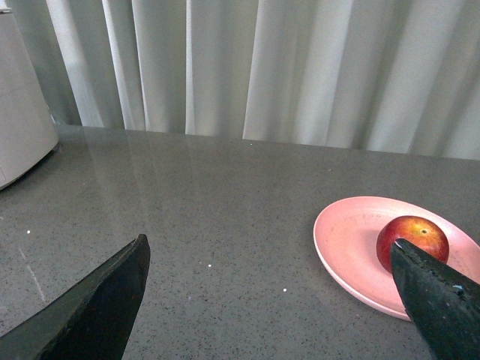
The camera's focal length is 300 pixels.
How far should the end effector advance along its axis to be level with the plate at x=347, y=228?
[A] 0.145 m
[B] 0.295 m
=> [B]
Work out how far left or right the apple at x=418, y=230 is from the claw.
[A] right by 0.210 m
[B] left by 0.210 m
=> [A]
Do we move right or left to line up with the plate at x=347, y=228?
[A] right
[B] left
=> [A]
Estimate the distance between the camera and the apple at x=418, y=230.
[A] 0.362 m
[B] 0.204 m
[C] 0.643 m
=> [A]
